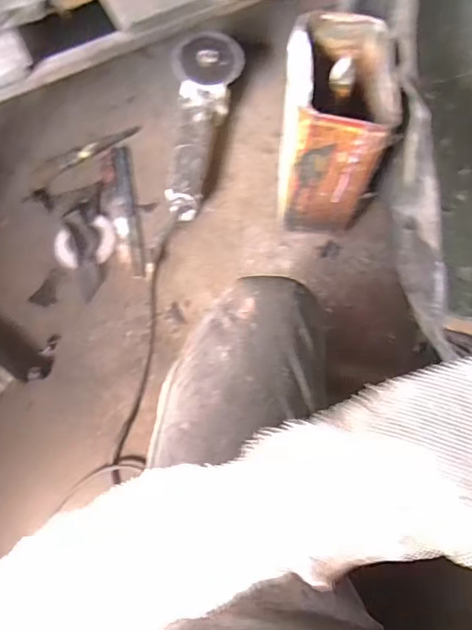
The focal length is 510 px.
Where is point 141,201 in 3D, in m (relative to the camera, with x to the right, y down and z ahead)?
(-0.149, -0.180, 0.803)

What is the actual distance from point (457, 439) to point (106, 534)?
0.740 feet

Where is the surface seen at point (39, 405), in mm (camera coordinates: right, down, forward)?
(-268, 123, 692)

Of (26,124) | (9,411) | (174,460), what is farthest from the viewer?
(26,124)

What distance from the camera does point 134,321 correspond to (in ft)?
2.398

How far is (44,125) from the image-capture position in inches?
34.88

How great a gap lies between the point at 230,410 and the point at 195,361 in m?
0.070

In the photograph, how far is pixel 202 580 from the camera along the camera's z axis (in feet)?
1.162

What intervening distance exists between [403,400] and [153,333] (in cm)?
50.0

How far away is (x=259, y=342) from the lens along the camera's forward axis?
18.14 inches

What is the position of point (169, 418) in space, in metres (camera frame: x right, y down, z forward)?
(-0.058, 0.089, 0.439)

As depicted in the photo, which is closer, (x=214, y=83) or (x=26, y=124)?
(x=214, y=83)

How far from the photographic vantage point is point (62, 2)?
59.9 centimetres

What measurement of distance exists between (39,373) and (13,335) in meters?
0.070

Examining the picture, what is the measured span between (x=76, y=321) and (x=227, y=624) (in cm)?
47.9

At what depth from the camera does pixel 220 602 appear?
1.164 feet

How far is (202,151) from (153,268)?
0.621 ft

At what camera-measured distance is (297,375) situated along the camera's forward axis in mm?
458

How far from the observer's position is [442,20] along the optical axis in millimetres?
839

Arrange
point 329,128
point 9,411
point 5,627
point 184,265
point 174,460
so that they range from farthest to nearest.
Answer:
1. point 184,265
2. point 9,411
3. point 329,128
4. point 174,460
5. point 5,627

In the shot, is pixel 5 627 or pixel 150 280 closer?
pixel 5 627

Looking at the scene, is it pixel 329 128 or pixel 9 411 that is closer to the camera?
pixel 329 128

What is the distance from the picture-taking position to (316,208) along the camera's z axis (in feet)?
2.324
